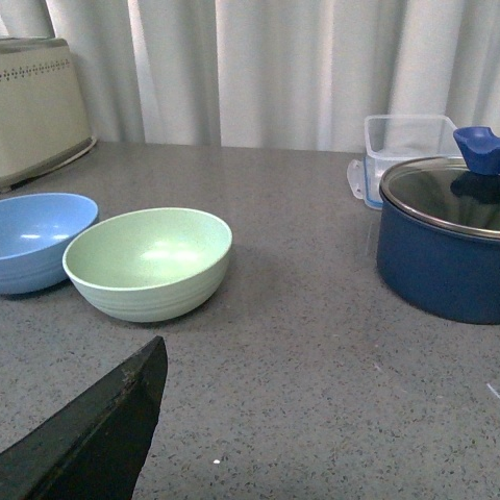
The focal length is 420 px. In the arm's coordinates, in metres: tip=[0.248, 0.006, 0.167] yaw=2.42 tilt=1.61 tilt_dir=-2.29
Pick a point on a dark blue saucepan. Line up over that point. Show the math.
Dark blue saucepan: at (476, 239)
Going straight down, the gripper lands: below the image
Offset right in the image ~ 0.122 m
Offset up in the image ~ 0.194 m
Image right, in the arm's axes = (cos(yaw), sin(yaw)) = (cos(2.42), sin(2.42)) = (-0.751, 0.661)
Image up, in the arm's axes = (-sin(yaw), cos(yaw)) = (-0.661, -0.751)
Move = offset right * image right + offset up * image up = 0.122 * (-0.751, 0.661) + 0.194 * (-0.661, -0.751) = (-0.220, -0.065) m
Target = tip + move = (0.248, 0.006) + (-0.220, -0.065) = (0.028, -0.059) m
Length of the move = sqrt((-0.220)**2 + (-0.065)**2) = 0.229 m
Already lined up (within 0.02 m)? 0.229 >= 0.02, so no
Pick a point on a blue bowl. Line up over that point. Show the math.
Blue bowl: at (16, 239)
Going straight down, the gripper lands: below the image
Offset right in the image ~ -0.304 m
Offset up in the image ~ 0.309 m
Image right, in the arm's axes = (cos(yaw), sin(yaw)) = (cos(2.42), sin(2.42)) = (-0.751, 0.661)
Image up, in the arm's axes = (-sin(yaw), cos(yaw)) = (-0.661, -0.751)
Move = offset right * image right + offset up * image up = -0.304 * (-0.751, 0.661) + 0.309 * (-0.661, -0.751) = (0.024, -0.433) m
Target = tip + move = (0.248, 0.006) + (0.024, -0.433) = (0.272, -0.427) m
Length of the move = sqrt(0.024**2 + (-0.433)**2) = 0.434 m
Already lined up (within 0.02 m)? 0.434 >= 0.02, so no
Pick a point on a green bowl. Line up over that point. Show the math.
Green bowl: at (150, 265)
Going straight down, the gripper lands: below the image
Offset right in the image ~ -0.154 m
Offset up in the image ~ 0.276 m
Image right, in the arm's axes = (cos(yaw), sin(yaw)) = (cos(2.42), sin(2.42)) = (-0.751, 0.661)
Image up, in the arm's axes = (-sin(yaw), cos(yaw)) = (-0.661, -0.751)
Move = offset right * image right + offset up * image up = -0.154 * (-0.751, 0.661) + 0.276 * (-0.661, -0.751) = (-0.067, -0.309) m
Target = tip + move = (0.248, 0.006) + (-0.067, -0.309) = (0.181, -0.303) m
Length of the move = sqrt((-0.067)**2 + (-0.309)**2) = 0.316 m
Already lined up (within 0.02 m)? 0.316 >= 0.02, so no
